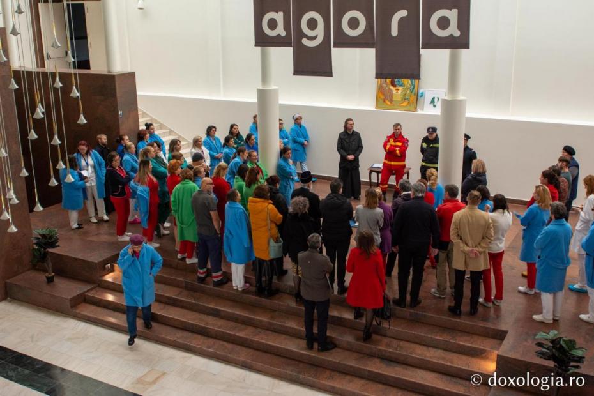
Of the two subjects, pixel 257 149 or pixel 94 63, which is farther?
pixel 94 63

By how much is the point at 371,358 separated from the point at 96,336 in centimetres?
398

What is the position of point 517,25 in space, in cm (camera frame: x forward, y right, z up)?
(1191, 431, 338)

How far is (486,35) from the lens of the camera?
40.3ft

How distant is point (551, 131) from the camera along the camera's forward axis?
38.7 feet

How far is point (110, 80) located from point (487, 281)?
8.64 meters

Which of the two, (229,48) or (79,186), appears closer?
(79,186)

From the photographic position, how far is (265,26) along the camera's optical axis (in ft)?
30.9

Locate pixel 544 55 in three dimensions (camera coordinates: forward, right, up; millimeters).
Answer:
(11828, 4801, 2757)

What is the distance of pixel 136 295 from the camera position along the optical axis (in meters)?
8.05

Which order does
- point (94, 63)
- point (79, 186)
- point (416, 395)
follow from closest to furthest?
point (416, 395)
point (79, 186)
point (94, 63)

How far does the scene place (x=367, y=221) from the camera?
7.76 m

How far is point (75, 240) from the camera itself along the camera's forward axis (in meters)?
10.7

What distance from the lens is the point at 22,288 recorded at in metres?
9.71

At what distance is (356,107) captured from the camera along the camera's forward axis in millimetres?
13969

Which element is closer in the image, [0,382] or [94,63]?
[0,382]

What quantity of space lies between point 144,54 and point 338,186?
10.6 m

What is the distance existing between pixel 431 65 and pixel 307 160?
12.1 feet

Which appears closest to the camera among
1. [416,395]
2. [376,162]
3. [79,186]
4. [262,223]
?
[416,395]

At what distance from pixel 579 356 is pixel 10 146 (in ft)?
28.0

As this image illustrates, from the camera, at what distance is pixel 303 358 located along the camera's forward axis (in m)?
7.62

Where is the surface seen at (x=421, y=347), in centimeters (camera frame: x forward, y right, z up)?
(745, 153, -182)

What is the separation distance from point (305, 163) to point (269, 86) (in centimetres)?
448
